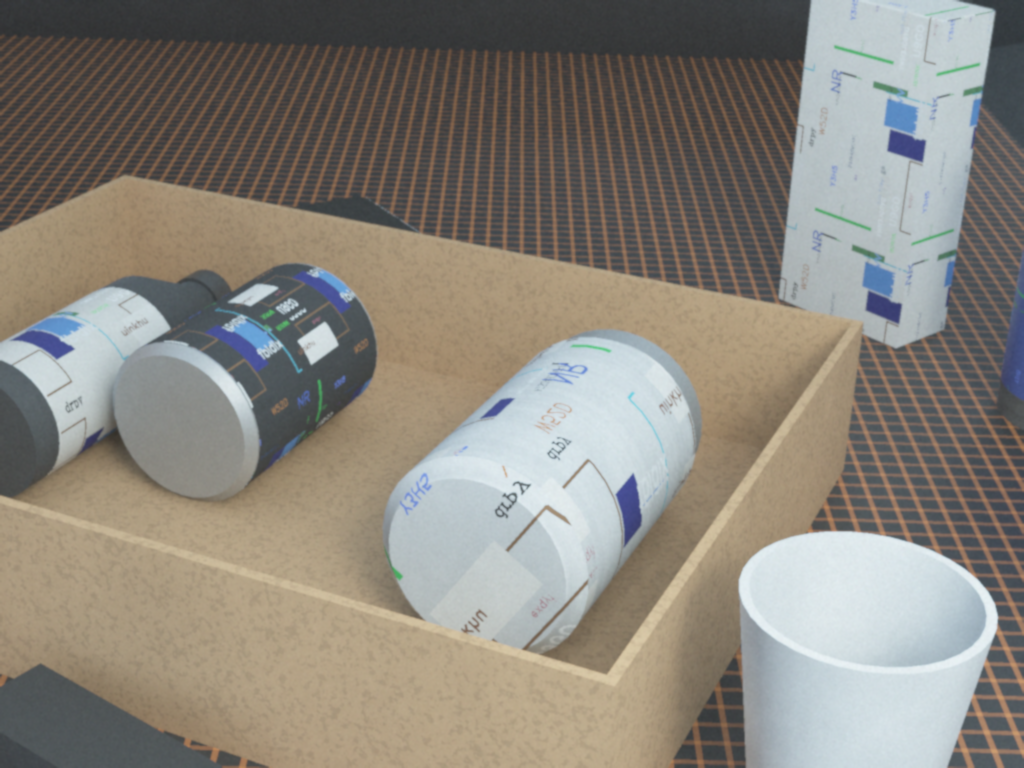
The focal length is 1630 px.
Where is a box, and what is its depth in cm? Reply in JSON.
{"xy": [883, 161], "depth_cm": 85.3}
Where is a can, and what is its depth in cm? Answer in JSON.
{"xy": [244, 381], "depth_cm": 67.6}
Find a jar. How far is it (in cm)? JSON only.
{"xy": [544, 490], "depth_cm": 57.2}
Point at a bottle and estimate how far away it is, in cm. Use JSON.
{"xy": [82, 369], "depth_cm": 71.0}
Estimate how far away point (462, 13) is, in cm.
140.4
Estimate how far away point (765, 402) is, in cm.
75.7
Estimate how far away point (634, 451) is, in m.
0.62
